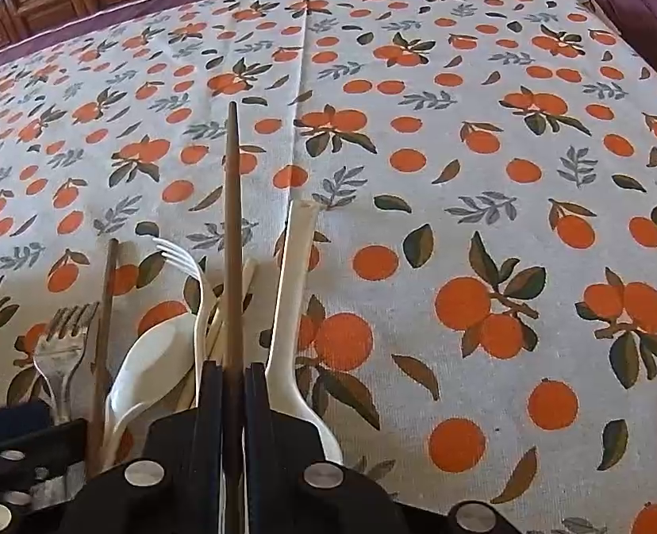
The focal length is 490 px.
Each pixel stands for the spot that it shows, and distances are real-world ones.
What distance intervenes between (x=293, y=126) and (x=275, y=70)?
0.311 ft

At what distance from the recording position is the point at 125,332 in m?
0.218

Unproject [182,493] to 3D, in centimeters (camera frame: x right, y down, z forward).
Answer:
(-2.3, 3.9, 7.4)

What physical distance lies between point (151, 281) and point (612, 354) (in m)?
0.220

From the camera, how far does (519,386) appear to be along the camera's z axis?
0.579 feet

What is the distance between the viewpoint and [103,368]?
8.08 inches

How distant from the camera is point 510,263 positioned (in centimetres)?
21.5

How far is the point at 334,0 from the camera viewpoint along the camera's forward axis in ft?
1.557

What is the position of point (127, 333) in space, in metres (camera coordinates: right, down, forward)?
(-0.095, 0.032, 0.218)

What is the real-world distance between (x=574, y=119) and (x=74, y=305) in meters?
0.321

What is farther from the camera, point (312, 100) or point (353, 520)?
point (312, 100)

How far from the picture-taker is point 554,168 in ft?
0.830

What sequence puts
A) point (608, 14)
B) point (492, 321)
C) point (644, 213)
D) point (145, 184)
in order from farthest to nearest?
point (608, 14) > point (145, 184) > point (644, 213) > point (492, 321)

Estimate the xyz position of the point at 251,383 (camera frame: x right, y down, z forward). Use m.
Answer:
(-0.017, 0.027, 0.110)

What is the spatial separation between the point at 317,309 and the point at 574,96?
9.50 inches

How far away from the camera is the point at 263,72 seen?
14.80 inches

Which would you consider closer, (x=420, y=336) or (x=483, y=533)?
(x=483, y=533)

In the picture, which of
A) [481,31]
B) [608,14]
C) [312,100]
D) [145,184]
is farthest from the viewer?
[608,14]

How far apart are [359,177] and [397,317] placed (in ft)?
0.313

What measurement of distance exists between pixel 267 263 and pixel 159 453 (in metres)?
0.157

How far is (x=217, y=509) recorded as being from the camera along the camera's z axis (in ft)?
0.239

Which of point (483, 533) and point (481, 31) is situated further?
point (481, 31)

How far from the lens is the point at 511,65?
13.08 inches
